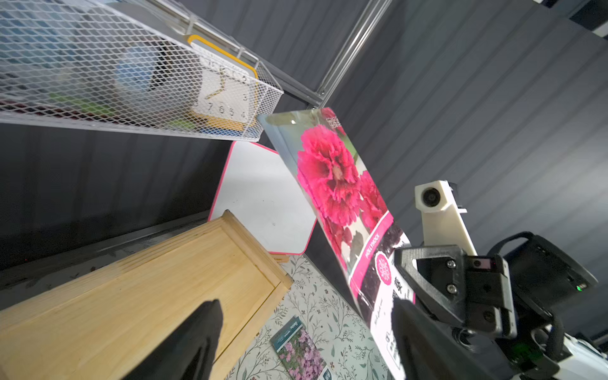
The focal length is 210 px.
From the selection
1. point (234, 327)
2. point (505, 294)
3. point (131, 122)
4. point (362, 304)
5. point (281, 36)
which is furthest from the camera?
point (281, 36)

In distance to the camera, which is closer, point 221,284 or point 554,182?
point 221,284

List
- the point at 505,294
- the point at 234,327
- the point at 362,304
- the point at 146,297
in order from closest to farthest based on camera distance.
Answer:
the point at 362,304 < the point at 505,294 < the point at 146,297 < the point at 234,327

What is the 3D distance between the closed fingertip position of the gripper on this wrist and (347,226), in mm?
64

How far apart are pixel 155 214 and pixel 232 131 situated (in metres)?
0.36

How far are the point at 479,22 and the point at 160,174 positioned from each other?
87.5cm

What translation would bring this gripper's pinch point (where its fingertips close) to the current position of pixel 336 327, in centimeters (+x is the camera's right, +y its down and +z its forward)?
(10.2, 35.2, 57.0)

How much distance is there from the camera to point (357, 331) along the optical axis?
27.84 inches

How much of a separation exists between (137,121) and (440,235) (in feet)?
1.19

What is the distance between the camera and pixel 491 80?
566 millimetres

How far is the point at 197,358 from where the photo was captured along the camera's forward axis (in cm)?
8.0

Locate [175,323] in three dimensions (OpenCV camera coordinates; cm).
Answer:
(-14.9, 14.7, 24.9)

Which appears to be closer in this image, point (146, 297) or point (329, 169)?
point (329, 169)

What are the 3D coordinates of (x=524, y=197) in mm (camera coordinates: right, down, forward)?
(589, 20, 569)

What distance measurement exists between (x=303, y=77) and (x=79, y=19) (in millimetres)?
526

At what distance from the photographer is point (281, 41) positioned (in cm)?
47.6

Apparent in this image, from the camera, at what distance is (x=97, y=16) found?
186 millimetres

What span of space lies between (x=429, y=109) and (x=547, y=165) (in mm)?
309

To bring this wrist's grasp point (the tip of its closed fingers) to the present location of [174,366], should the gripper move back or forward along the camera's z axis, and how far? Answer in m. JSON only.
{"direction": "back", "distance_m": 0.032}

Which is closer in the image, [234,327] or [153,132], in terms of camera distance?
[153,132]

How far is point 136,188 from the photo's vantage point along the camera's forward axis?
1.503ft

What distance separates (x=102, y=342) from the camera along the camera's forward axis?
0.20 m

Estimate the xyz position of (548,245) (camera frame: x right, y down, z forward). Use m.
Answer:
(0.268, 0.057, 0.233)

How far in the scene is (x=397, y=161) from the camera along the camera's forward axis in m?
0.69

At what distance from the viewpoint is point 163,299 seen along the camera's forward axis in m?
0.26

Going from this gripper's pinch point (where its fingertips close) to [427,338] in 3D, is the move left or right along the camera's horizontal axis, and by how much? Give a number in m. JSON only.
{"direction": "right", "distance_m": 0.040}

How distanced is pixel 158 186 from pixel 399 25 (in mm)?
787
